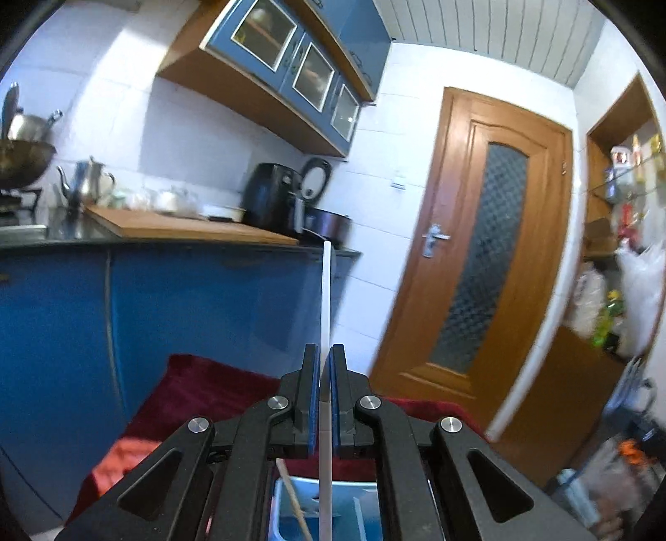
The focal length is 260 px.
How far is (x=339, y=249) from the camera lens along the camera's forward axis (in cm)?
123.4

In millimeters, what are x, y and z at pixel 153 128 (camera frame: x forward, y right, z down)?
(668, -651, -535)

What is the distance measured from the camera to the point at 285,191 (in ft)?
3.33

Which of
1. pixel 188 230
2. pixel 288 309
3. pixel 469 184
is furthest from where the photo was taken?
pixel 469 184

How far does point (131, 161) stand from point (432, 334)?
1582 mm

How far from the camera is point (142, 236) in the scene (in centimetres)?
35.9

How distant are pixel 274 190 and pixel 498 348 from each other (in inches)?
53.68

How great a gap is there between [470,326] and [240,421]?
1402 millimetres

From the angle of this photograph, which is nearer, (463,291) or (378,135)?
(463,291)

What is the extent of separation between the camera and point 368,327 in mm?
1454

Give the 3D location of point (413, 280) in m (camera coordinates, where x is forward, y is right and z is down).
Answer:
(1.321, 0.425, 0.049)

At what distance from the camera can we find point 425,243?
4.226 ft

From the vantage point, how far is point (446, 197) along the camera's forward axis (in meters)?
1.23

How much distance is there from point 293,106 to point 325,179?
23.14 inches

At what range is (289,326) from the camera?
101.3 cm

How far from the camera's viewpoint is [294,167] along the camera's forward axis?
149.9 centimetres

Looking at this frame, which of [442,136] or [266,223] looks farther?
[442,136]

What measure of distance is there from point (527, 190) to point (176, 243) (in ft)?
5.06

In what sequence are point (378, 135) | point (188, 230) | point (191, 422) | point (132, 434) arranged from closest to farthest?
1. point (191, 422)
2. point (132, 434)
3. point (188, 230)
4. point (378, 135)

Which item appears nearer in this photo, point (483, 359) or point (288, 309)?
point (288, 309)

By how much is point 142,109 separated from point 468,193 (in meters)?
1.51

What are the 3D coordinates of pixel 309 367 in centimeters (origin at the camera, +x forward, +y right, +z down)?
(10.0, -1.0, 4.0)

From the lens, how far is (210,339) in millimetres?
621
